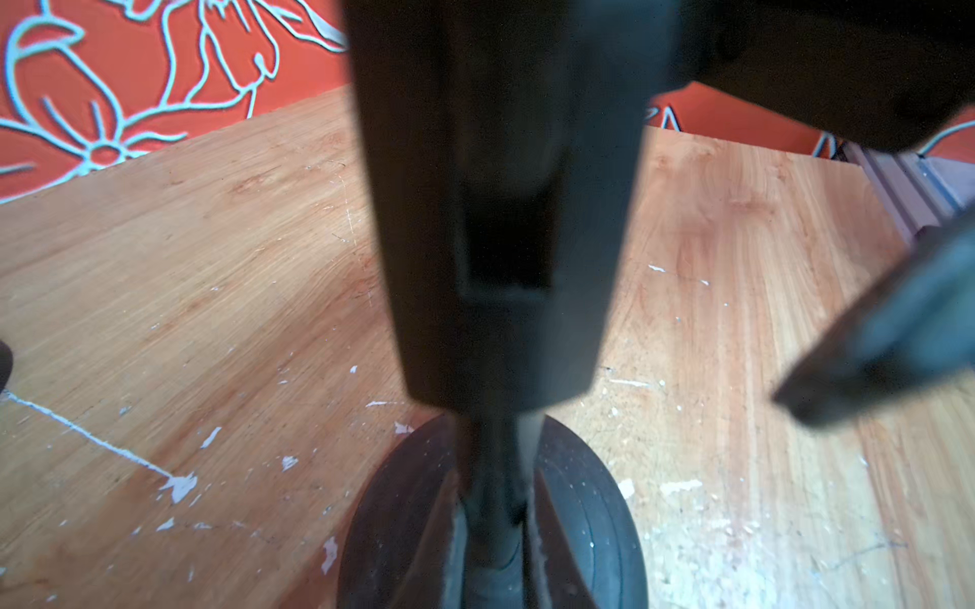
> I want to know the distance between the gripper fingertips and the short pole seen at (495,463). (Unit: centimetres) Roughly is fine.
4 cm.
